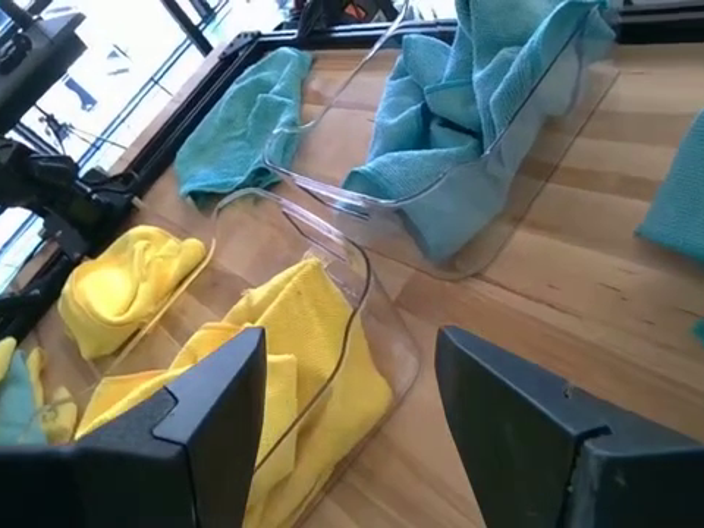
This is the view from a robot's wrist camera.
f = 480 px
[INFO] gripper-frame offset to the blue towel at pixel (458, 88): Right 0.093m, up 0.055m and forward 0.262m
